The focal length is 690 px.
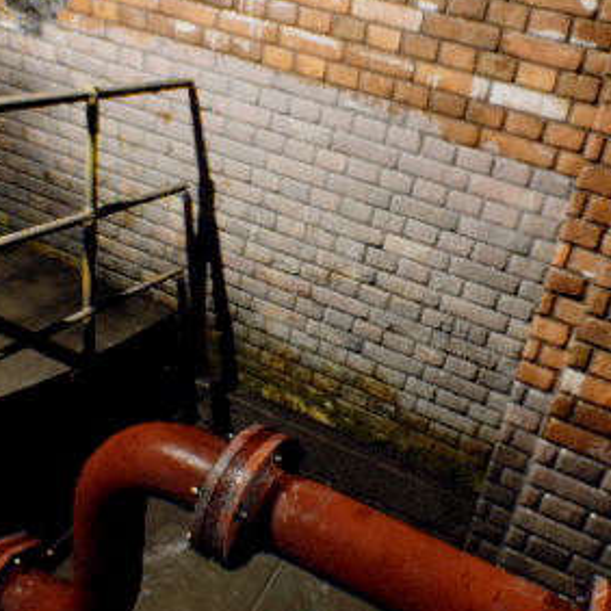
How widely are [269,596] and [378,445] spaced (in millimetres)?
823

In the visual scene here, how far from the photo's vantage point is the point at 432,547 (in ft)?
5.99

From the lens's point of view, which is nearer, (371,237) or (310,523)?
(310,523)

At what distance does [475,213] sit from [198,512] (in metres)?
1.56

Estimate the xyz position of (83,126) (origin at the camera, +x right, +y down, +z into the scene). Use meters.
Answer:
(-1.09, -0.92, 3.66)

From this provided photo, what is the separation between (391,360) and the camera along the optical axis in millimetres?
3227

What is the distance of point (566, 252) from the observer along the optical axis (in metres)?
2.21

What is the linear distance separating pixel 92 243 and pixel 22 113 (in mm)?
1253

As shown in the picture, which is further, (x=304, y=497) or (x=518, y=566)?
(x=518, y=566)

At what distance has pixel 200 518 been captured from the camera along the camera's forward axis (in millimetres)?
1925

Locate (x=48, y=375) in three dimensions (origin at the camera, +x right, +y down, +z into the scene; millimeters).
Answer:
(-1075, 289, 3210)

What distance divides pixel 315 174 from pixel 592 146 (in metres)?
1.32

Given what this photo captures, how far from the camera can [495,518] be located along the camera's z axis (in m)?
2.75

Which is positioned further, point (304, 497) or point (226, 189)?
point (226, 189)

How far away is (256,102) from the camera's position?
3.07m

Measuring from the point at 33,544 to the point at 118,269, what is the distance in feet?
4.91

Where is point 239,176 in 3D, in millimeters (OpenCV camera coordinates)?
(-286, -612, 3278)

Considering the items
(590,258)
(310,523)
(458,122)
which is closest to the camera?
(310,523)

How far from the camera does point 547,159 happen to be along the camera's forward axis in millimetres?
2502

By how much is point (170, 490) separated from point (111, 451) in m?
0.24

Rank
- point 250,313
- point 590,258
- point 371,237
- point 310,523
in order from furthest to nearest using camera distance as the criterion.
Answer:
point 250,313, point 371,237, point 590,258, point 310,523

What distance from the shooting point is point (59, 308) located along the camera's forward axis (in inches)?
146

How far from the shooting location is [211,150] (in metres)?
3.30
